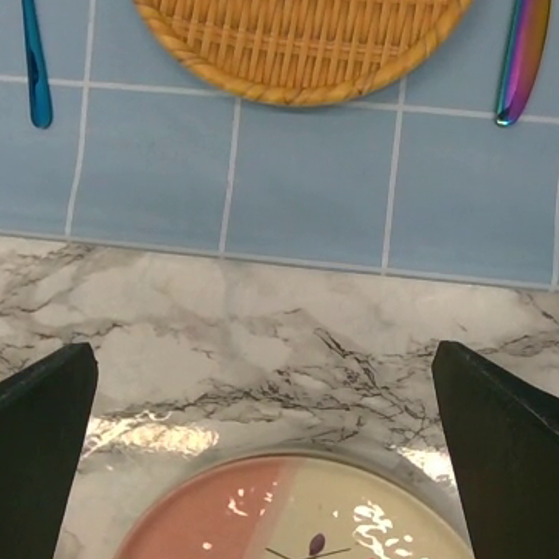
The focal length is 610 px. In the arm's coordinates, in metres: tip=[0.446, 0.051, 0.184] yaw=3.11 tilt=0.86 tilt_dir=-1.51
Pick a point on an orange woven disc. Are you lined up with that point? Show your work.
Orange woven disc: at (287, 3)
Spot straight below the gripper: (307, 308)
Gap right in the image ≈ -0.008 m
Gap up in the image ≈ 0.151 m
Image right, in the arm's axes = (cos(yaw), sin(yaw)) = (cos(3.11), sin(3.11)) = (-1.000, 0.032)
Image up, in the arm's axes = (-sin(yaw), cos(yaw)) = (-0.032, -1.000)
Move = gap right × image right + gap up × image up = -0.008 × (-1.000, 0.032) + 0.151 × (-0.032, -1.000) = (0.003, -0.151) m
New position = tip + move = (0.446, 0.051) + (0.003, -0.151) = (0.449, -0.100) m
Length of the move = √(0.003² + (-0.151)²) = 0.151 m
Lined up (within 0.02 m)? 0.151 ≥ 0.02, so no
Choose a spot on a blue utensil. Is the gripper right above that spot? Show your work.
Blue utensil: at (40, 100)
Spot straight below the gripper: (307, 308)
Gap right in the image ≈ -0.141 m
Gap up in the image ≈ 0.112 m
Image right, in the arm's axes = (cos(yaw), sin(yaw)) = (cos(3.11), sin(3.11)) = (-1.000, 0.032)
Image up, in the arm's axes = (-sin(yaw), cos(yaw)) = (-0.032, -1.000)
Move = gap right × image right + gap up × image up = -0.141 × (-1.000, 0.032) + 0.112 × (-0.032, -1.000) = (0.137, -0.117) m
New position = tip + move = (0.446, 0.051) + (0.137, -0.117) = (0.583, -0.066) m
Length of the move = √(0.137² + (-0.117)²) = 0.180 m
Lined up (within 0.02 m)? 0.180 ≥ 0.02, so no
